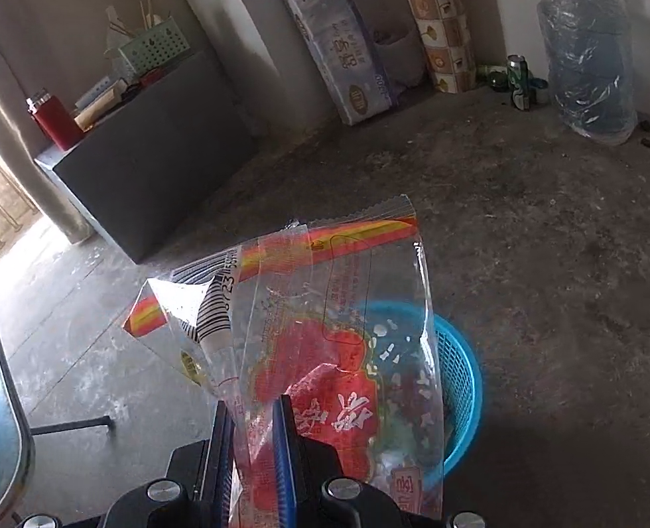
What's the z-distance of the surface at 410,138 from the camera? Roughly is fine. 1.14 m
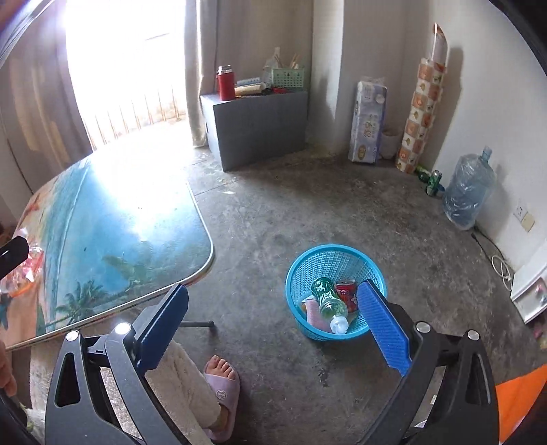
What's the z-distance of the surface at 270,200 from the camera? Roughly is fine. 1.00 m
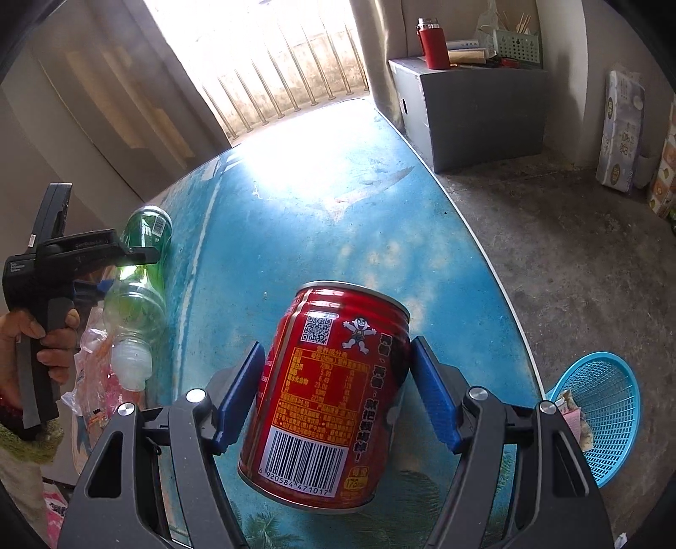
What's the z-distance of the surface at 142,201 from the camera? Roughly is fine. 1.09 m
